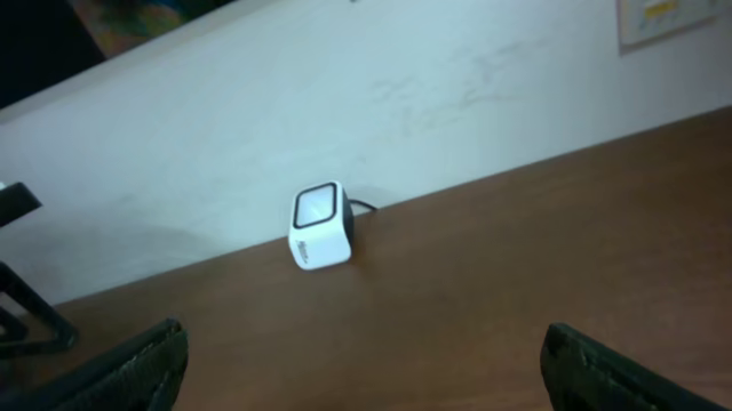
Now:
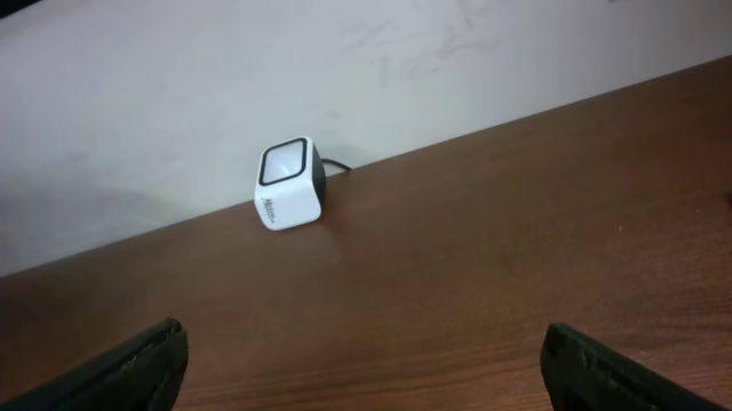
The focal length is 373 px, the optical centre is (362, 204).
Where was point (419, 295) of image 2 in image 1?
[447, 340]
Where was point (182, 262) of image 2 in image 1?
[221, 298]
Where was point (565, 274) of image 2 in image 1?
[583, 325]
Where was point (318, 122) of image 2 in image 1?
[346, 166]
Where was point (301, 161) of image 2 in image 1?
[332, 206]
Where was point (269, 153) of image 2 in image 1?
[301, 196]
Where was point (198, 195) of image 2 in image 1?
[233, 233]
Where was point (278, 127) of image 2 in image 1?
[309, 171]
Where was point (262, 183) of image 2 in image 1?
[296, 225]
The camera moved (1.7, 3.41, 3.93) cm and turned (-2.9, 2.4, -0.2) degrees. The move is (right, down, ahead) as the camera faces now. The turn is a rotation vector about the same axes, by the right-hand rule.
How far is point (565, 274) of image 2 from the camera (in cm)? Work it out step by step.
Same point in image 1: (583, 325)
Lens distortion: small
With the camera's turn undone = (583, 325) rotated by (2.9, -2.4, 0.2) degrees = (559, 303)
Disparity in y = 303 − 274 = 29 px
Pixels from centre = 303 − 204 = 99 px
Depth = (focal length × move down − pixels from centre × move ahead) ÷ disparity = (373 × 3.41 − 99 × 3.93) ÷ 29 = (1271.93 − 389.07) ÷ 29 = 882.86 ÷ 29 = 30.4 cm
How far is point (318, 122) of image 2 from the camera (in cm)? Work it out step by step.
Same point in image 1: (346, 166)
Lens distortion: small
With the camera's turn undone = (346, 166) rotated by (2.9, -2.4, 0.2) degrees = (330, 147)
Disparity in y = 147 − 122 = 25 px
Pixels from centre = 147 − 204 = -57 px
Depth = (focal length × move down − pixels from centre × move ahead) ÷ disparity = (373 × 3.41 − (-57) × 3.93) ÷ 25 = (1271.93 − (-224.01)) ÷ 25 = 1495.94 ÷ 25 = 59.8 cm
